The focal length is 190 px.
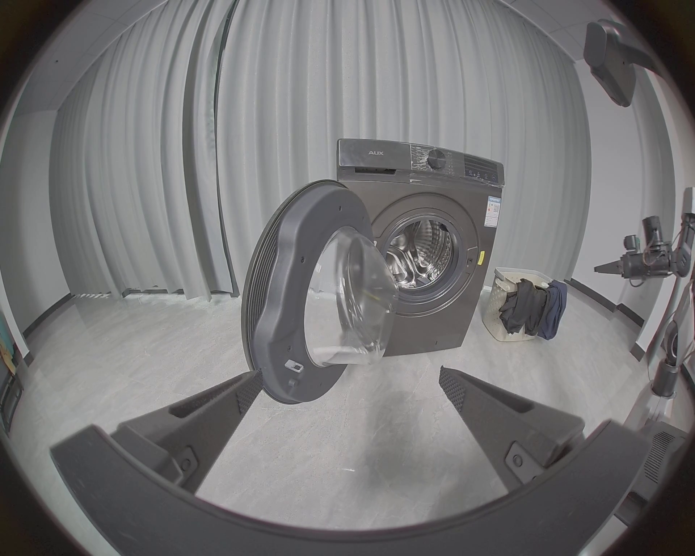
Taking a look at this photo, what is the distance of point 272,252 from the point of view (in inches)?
8.78

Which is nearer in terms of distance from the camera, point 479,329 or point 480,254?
point 480,254

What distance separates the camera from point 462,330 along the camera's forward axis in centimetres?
76.2

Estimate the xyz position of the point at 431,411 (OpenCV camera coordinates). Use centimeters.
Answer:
(30.2, 48.0, 55.3)

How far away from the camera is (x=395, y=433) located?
19.44 inches

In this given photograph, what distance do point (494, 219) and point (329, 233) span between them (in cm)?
64.0

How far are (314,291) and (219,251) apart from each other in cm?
115.6

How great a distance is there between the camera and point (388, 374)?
0.722 m

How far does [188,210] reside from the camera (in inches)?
33.98

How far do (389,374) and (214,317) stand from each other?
1.103m

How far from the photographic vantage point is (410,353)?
796mm

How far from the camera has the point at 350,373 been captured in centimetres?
73.5

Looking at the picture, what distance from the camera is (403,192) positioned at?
1.713 feet

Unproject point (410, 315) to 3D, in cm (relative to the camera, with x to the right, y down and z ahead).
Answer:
(24.8, 14.6, 70.5)

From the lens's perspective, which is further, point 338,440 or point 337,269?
point 338,440

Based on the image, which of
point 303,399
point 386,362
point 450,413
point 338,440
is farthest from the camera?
point 386,362

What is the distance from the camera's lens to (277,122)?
0.828 meters

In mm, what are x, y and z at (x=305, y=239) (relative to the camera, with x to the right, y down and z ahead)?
(-54, -49, 240)

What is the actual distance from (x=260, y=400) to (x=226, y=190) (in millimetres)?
1086

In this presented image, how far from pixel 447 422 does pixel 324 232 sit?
0.720 m

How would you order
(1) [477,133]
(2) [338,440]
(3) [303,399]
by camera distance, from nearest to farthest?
(3) [303,399] < (2) [338,440] < (1) [477,133]

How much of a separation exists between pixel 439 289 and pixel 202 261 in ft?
4.550

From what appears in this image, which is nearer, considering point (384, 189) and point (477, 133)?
point (384, 189)
